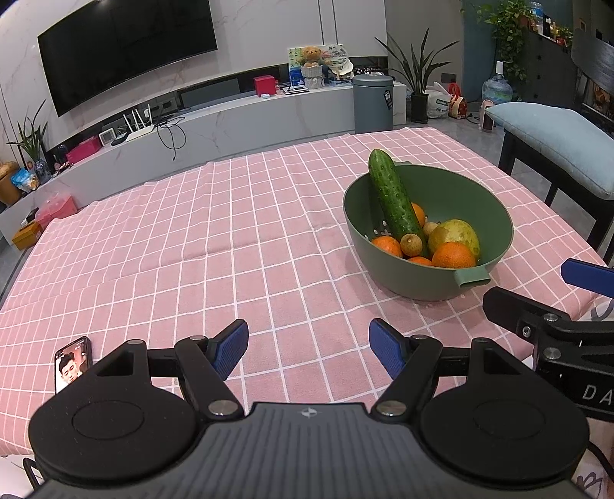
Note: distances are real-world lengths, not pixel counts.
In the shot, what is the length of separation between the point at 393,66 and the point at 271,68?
2.916 ft

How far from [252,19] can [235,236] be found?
170.9 cm

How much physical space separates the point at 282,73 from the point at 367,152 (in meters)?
1.477

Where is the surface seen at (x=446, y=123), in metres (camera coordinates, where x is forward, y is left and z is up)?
(1.825, -1.041, 0.989)

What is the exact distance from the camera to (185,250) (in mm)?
398

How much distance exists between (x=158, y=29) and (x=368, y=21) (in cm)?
136.4

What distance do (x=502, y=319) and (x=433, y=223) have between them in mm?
252

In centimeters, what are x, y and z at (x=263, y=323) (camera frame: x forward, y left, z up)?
(29.8, 4.8, -7.3)

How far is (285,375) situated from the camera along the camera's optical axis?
0.827 ft

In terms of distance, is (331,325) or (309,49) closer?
(331,325)

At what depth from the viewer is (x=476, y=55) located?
1.690 meters

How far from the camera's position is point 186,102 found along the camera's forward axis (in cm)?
158.0

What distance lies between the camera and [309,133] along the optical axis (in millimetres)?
1692

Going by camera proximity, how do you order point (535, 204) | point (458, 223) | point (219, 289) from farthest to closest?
1. point (535, 204)
2. point (219, 289)
3. point (458, 223)

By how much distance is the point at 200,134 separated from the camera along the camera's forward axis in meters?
1.514

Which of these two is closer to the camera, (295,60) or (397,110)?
(295,60)

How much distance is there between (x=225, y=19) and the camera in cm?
126.4

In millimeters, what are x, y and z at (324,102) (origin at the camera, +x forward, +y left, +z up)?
(1576, -92, 929)

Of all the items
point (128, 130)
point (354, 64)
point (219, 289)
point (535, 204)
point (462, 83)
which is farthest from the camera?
point (462, 83)

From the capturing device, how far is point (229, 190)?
0.515m

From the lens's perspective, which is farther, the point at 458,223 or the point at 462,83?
the point at 462,83

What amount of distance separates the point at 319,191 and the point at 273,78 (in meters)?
1.475

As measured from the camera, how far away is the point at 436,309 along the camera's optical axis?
0.929 feet
